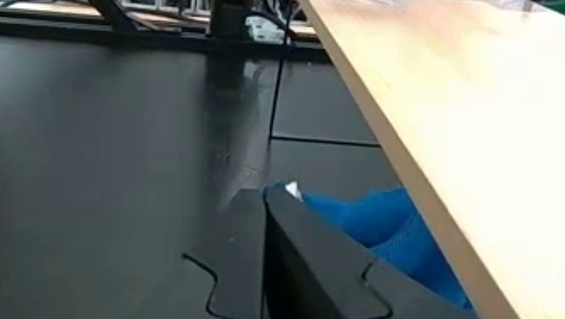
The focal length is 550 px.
| camera range to the spot at pixel 533,219 | 169 mm. |
| the spot at pixel 397,272 depth (from camera) | 72 mm. |
| estimated depth of the spot at pixel 514,97 | 265 mm. |
| depth at the spot at pixel 447,139 | 211 mm. |
| camera depth of the spot at pixel 163,272 | 342 mm. |
| the spot at pixel 523,195 depth from viewpoint | 181 mm. |
| depth at the spot at pixel 309,12 | 386 mm. |
